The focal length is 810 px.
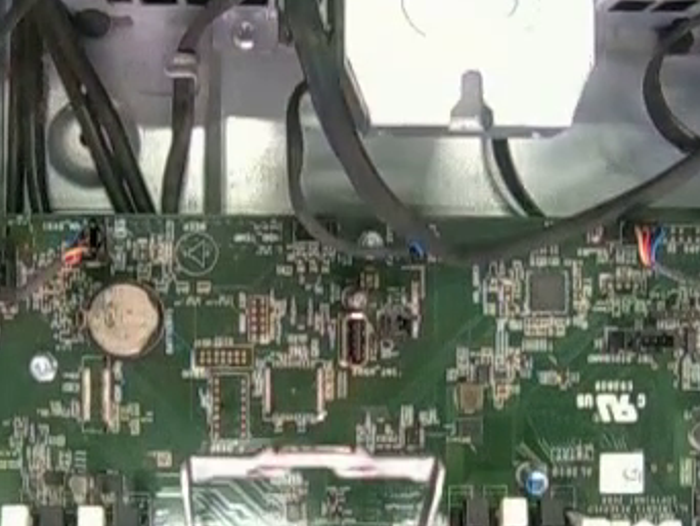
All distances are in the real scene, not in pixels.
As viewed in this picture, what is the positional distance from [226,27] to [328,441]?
0.424ft

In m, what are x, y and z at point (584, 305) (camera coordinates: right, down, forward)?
(0.069, 0.013, 0.247)

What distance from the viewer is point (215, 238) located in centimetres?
23.5

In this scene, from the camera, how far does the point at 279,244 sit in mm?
237

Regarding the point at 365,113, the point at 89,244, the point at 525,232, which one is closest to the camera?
the point at 365,113

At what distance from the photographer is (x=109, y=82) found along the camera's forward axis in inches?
9.89

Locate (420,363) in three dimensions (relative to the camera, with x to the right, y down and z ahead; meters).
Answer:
(0.020, 0.030, 0.240)

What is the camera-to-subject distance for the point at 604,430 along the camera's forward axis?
246 millimetres

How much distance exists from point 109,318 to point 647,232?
0.496 ft

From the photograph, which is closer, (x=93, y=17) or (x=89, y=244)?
(x=89, y=244)

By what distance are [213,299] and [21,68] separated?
3.72 inches

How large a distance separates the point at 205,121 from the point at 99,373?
8.4cm

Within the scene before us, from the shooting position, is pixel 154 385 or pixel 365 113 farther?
pixel 154 385

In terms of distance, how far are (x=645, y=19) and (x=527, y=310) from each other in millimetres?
99

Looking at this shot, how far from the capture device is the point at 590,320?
0.247 meters

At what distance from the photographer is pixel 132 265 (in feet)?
0.762

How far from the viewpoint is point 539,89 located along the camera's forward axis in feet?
0.529

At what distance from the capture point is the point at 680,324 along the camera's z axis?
249 mm

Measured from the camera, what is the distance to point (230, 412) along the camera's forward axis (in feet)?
0.767

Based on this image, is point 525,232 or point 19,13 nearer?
point 19,13

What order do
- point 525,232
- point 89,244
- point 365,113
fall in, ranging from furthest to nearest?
point 525,232, point 89,244, point 365,113

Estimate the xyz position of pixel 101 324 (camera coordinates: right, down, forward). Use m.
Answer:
(-0.071, 0.017, 0.225)

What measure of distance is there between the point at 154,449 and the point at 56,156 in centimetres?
9.6
